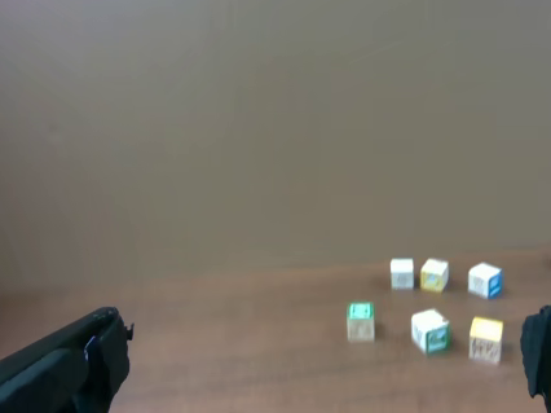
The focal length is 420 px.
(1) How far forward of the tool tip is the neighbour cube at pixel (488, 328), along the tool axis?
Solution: 10.1 in
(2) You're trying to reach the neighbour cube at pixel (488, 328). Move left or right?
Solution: right
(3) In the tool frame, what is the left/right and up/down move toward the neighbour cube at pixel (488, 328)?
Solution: 6.5 in right / 10.2 in down
